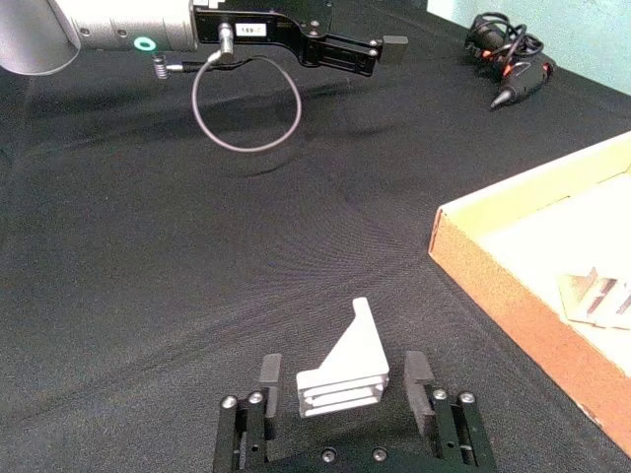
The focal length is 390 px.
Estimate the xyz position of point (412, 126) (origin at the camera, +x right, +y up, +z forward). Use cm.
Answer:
(9.4, 10.6, 37.1)

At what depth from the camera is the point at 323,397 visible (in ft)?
0.559

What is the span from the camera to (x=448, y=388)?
0.191 m

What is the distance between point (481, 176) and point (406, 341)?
0.172 meters

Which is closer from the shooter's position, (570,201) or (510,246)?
(510,246)

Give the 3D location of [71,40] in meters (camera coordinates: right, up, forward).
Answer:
(-0.168, 0.136, 0.265)

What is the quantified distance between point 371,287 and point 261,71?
0.327 meters

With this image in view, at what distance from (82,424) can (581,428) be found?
232mm

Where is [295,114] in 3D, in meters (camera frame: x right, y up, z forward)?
(-0.019, 0.122, 0.384)

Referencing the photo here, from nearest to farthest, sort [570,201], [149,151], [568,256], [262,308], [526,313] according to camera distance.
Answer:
[526,313]
[262,308]
[568,256]
[570,201]
[149,151]

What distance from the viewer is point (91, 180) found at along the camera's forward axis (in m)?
0.313

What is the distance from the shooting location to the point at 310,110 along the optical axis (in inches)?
15.40

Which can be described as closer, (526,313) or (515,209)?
(526,313)

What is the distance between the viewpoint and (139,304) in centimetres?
22.9

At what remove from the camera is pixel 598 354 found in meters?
0.165

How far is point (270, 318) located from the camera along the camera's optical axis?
0.725 ft

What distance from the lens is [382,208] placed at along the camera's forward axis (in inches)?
11.30

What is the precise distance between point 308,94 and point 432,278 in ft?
0.867

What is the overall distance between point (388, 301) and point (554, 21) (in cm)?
79.0

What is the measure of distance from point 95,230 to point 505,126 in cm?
36.6

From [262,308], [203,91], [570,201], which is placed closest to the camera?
[262,308]

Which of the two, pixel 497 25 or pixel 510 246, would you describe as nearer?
pixel 510 246

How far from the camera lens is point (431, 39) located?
1.759ft
